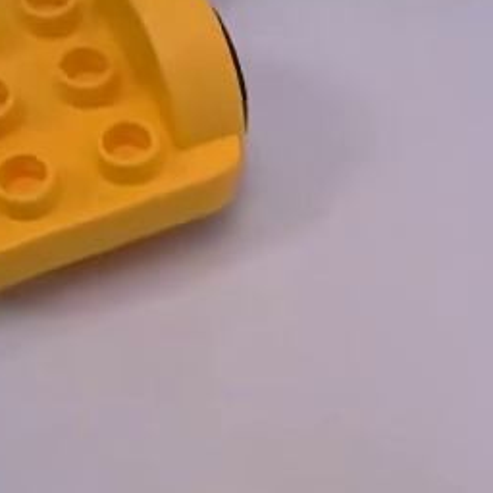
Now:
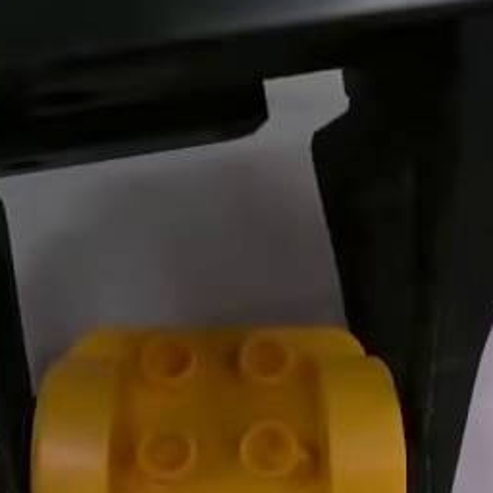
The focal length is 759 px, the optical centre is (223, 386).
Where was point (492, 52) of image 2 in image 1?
out of view
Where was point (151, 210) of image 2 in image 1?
out of view
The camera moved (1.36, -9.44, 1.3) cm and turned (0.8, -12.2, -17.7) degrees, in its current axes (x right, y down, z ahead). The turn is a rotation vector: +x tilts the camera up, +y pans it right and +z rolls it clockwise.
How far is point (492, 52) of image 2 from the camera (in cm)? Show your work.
In image 1: out of view, so can't triangulate
Depth by eye ≈ 7.9 cm
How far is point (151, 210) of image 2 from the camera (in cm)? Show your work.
In image 1: out of view, so can't triangulate
Depth by eye ≈ 16.8 cm
